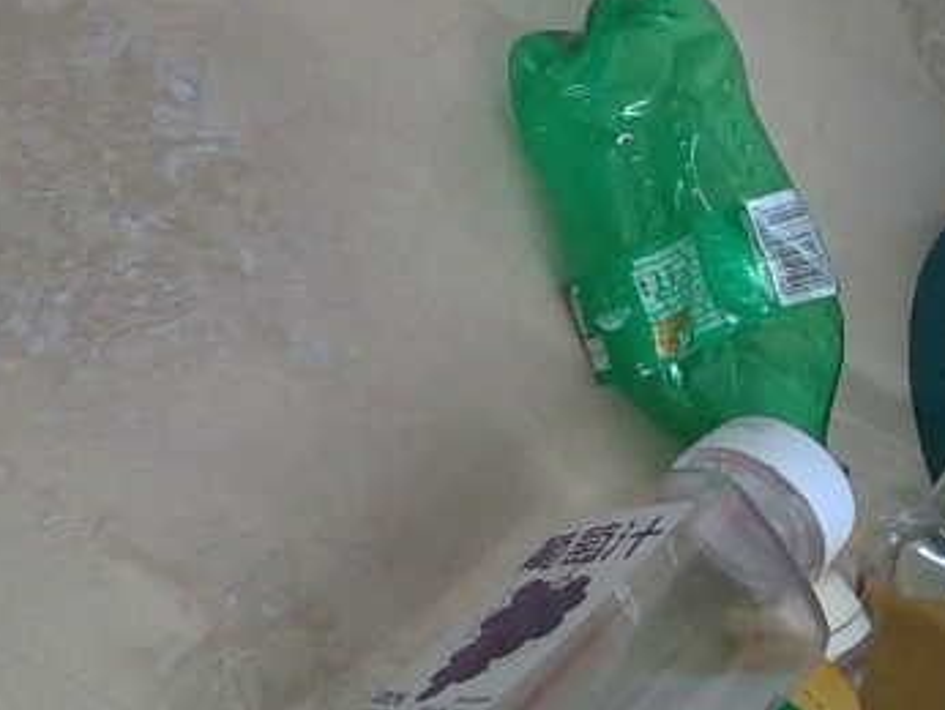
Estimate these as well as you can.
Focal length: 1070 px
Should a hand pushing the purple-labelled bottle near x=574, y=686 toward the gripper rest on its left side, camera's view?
No

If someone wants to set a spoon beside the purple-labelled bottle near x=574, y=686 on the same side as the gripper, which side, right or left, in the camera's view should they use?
Left

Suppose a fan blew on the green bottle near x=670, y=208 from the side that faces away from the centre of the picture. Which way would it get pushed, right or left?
Left

